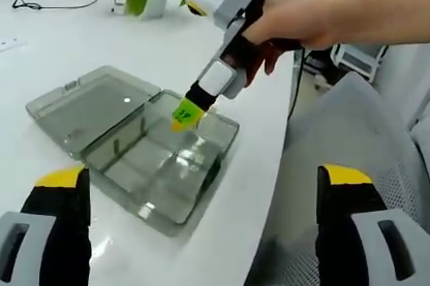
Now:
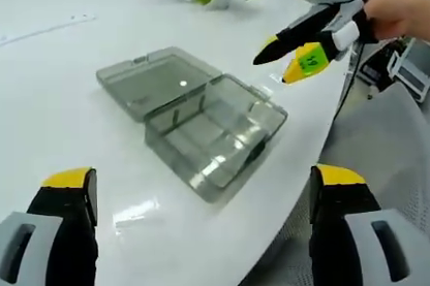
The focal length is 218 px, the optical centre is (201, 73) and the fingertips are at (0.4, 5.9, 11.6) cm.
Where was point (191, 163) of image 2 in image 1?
[139, 201]
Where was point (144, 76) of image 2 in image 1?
[78, 104]
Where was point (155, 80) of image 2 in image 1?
[90, 106]
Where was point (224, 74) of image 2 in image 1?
[163, 91]
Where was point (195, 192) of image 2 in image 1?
[153, 228]
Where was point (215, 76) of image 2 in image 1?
[153, 94]
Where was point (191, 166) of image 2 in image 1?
[140, 203]
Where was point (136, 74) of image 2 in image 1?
[70, 102]
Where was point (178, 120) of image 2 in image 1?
[120, 149]
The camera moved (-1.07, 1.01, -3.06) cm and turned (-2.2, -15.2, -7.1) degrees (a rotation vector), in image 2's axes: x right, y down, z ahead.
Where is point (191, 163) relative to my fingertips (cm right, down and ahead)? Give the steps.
In image 1: (139, 201)
Lens distortion: too large to triangulate
Depth ≈ 19.5 cm
Right of the camera ≈ -0.9 cm
Down from the camera ≈ 8.6 cm
Offset = (right, down, depth) - fingertips = (-0.9, 8.6, 19.5) - (0.4, 5.9, 11.6) = (-1.3, 2.7, 7.9) cm
Between the fingers? no
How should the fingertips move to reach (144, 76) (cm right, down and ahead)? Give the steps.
In image 1: (78, 104)
Lens distortion: too large to triangulate
Depth ≈ 31.8 cm
Right of the camera ≈ -8.5 cm
Down from the camera ≈ 0.5 cm
Offset = (right, down, depth) - fingertips = (-8.5, 0.5, 31.8) - (0.4, 5.9, 11.6) = (-8.9, -5.4, 20.2) cm
Between the fingers? no
